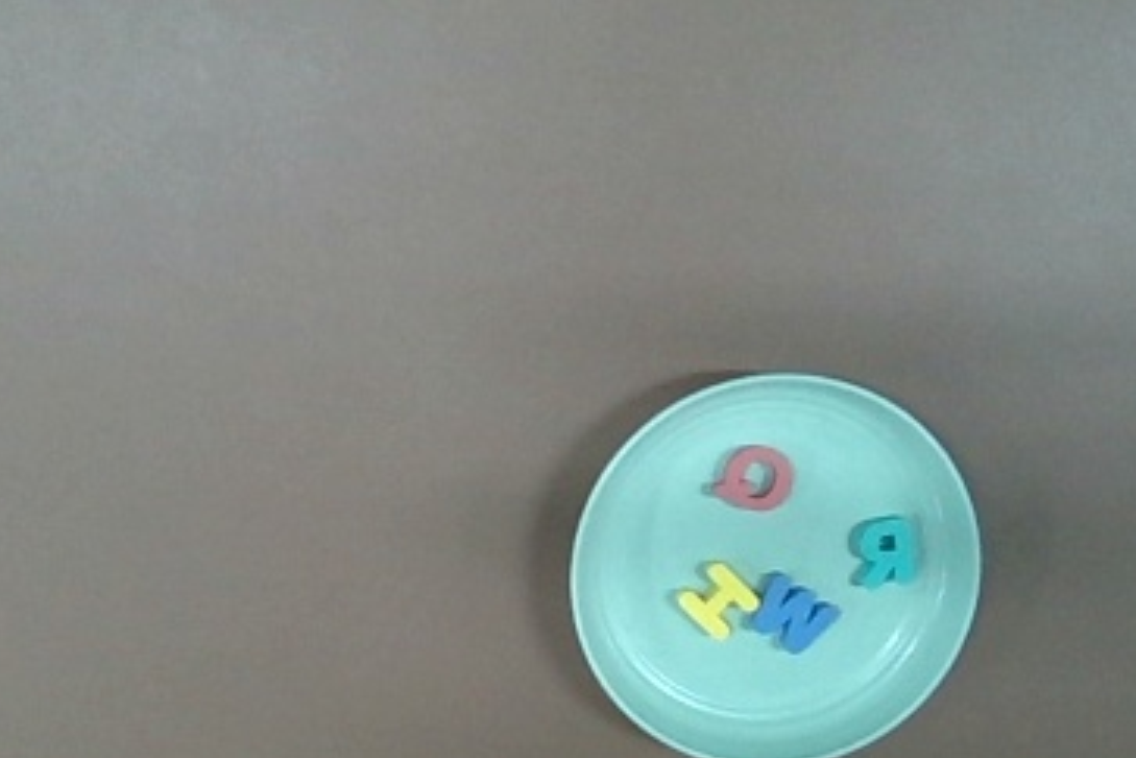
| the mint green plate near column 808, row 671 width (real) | 0.199m. |
